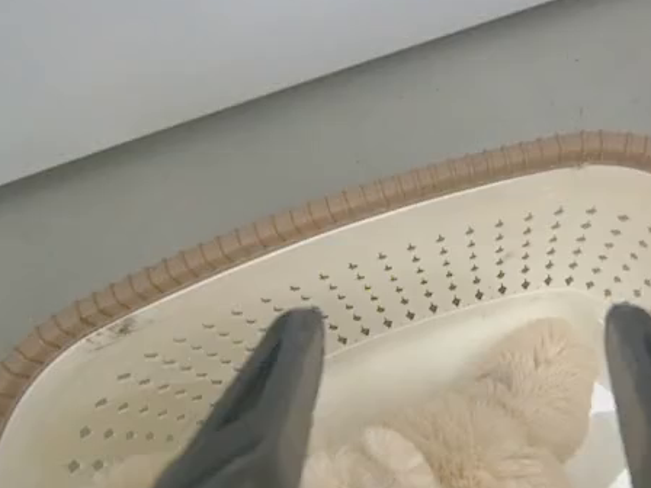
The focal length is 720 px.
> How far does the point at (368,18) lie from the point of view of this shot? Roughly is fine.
374 mm
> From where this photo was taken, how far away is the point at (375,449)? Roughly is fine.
249 mm
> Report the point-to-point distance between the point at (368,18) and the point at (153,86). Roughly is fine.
113 mm
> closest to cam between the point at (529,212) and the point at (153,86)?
the point at (529,212)
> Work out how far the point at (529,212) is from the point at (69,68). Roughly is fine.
221 mm
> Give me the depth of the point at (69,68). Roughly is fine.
360 mm
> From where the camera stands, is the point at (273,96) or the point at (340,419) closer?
the point at (340,419)
